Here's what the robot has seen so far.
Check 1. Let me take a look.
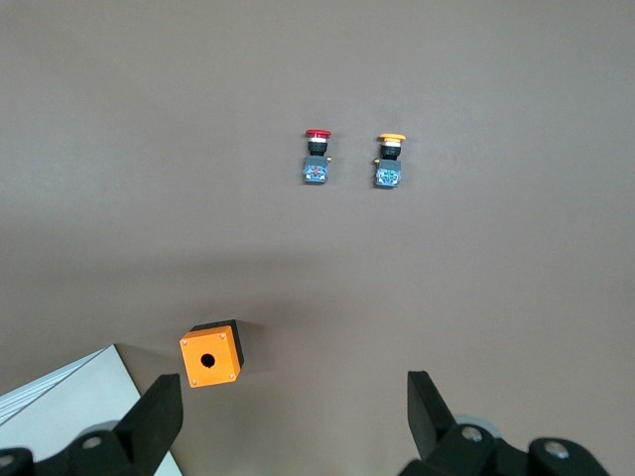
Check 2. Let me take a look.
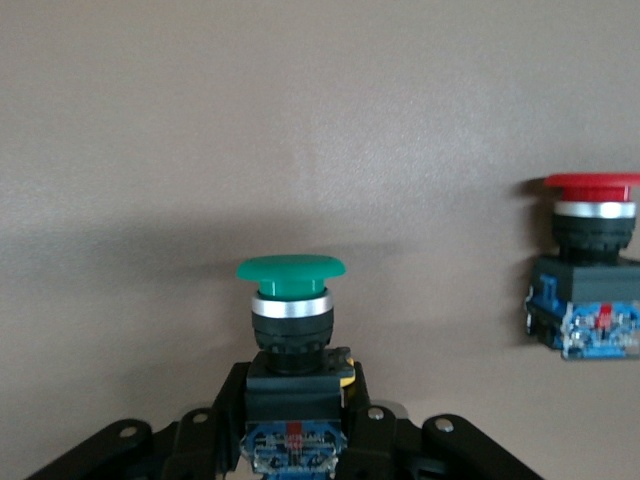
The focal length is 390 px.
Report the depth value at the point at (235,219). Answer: Looks like 6.7 in.
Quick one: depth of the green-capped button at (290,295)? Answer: Somewhere near 5.3 in.
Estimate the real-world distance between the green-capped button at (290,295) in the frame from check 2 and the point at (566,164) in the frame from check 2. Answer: Just about 5.6 in.
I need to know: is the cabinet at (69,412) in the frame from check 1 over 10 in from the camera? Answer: Yes.
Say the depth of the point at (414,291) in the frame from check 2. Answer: About 7.0 in from the camera.
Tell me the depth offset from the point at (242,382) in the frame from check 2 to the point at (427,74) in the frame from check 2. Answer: About 1.1 in further away.
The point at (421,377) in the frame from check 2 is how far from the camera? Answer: It's roughly 7.2 in from the lens.
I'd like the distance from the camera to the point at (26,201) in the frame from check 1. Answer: Around 24.0 in.
